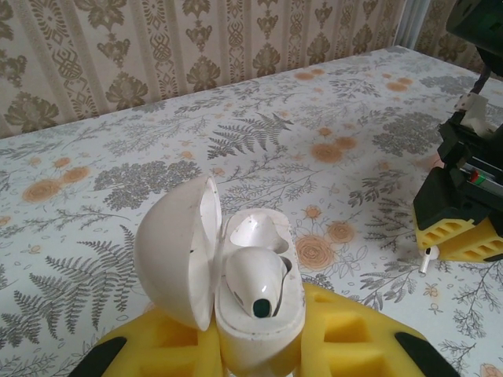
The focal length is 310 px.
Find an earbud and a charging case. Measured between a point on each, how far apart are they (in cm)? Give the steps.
Earbud: pixel (255, 270), depth ≈ 6.4 cm
Charging case: pixel (184, 243), depth ≈ 6.3 cm
Gap in the image plane ≈ 1.6 cm
Depth gap = 6.4 - 6.3 = 0.1 cm
Distance = √(gap in the image plane² + depth gap²) = √(1.6² + 0.1²) = 1.6 cm
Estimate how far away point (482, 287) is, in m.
0.277
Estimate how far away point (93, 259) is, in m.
0.296
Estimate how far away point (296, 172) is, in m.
0.399
